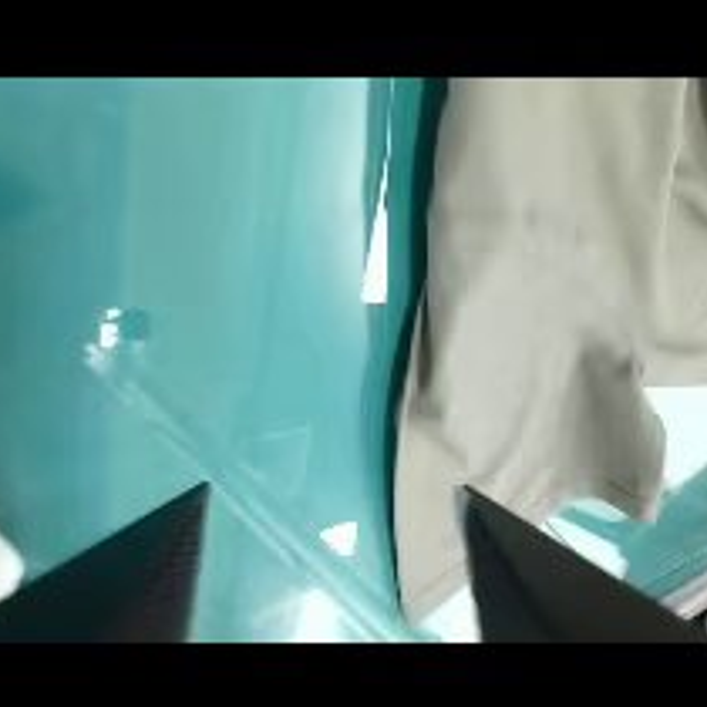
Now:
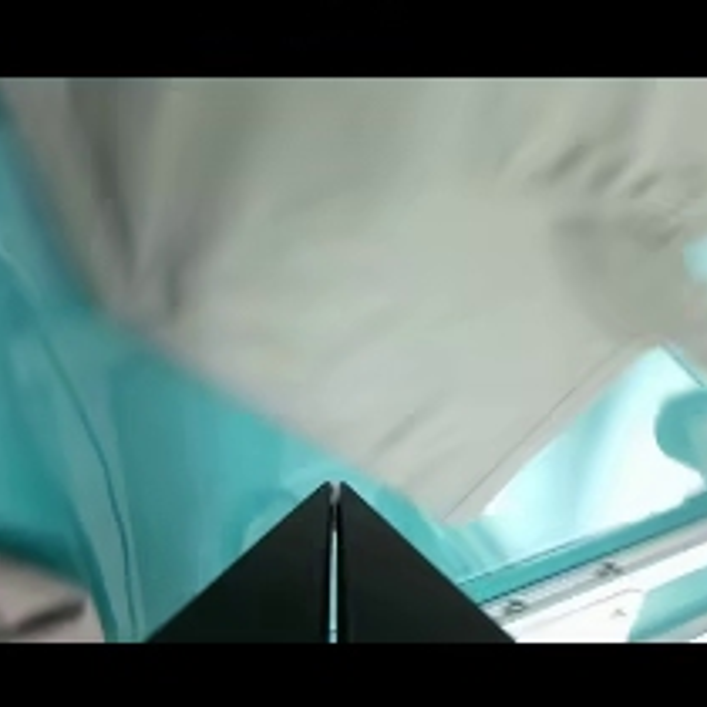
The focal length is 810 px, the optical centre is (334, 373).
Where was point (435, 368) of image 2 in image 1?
[494, 472]
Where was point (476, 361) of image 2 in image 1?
[520, 467]
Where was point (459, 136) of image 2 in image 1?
[536, 279]
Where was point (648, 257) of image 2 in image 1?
[632, 383]
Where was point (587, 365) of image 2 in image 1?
[587, 473]
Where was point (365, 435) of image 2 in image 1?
[439, 534]
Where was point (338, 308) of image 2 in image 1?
[442, 414]
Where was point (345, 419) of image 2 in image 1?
[429, 517]
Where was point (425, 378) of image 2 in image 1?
[487, 481]
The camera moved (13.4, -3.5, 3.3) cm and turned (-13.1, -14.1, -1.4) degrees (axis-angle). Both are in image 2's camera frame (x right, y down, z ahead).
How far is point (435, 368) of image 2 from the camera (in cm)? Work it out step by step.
Same point in image 1: (494, 472)
Lens distortion: small
Without the rotation = (494, 472) rotated by (13.1, 14.1, 1.4) degrees = (716, 292)
Shift in x = 716 - 435 = 281 px
Pixels from centre = 716 - 334 = 382 px
Depth = (focal length * move right - pixels from centre * move ahead) / shift = (810 * 13.4 - 382 * 3.3) / 281 = (10854 - 1260.6) / 281 = 9593.4 / 281 = 34.1 cm
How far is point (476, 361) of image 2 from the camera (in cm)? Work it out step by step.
Same point in image 1: (520, 467)
Lens distortion: small
Without the rotation = (520, 467) rotated by (13.1, 14.1, 1.4) degrees = (747, 288)
Shift in x = 747 - 476 = 271 px
Pixels from centre = 747 - 334 = 413 px
Depth = (focal length * move right - pixels from centre * move ahead) / shift = (810 * 13.4 - 413 * 3.3) / 271 = (10854 - 1362.9) / 271 = 9491.1 / 271 = 35.0 cm
